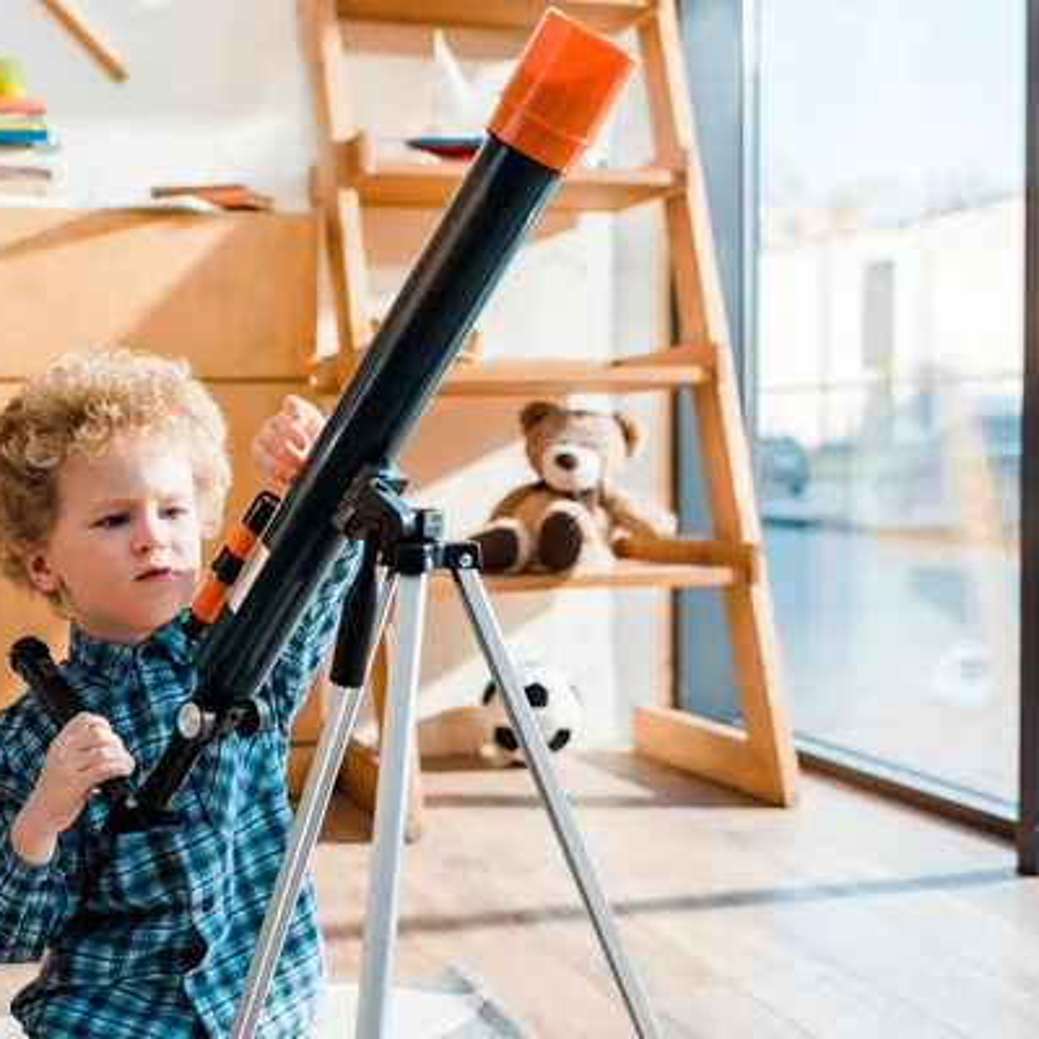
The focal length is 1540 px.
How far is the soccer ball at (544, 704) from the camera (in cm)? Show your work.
Endpoints: (521, 664), (521, 765)
Physical span ≈ 17.6 cm
Span in the image = 765 - 664 = 101 px
Depth = focal length · physical span / span in the image = 1540 · 17.6 / 101 = 268.4 cm
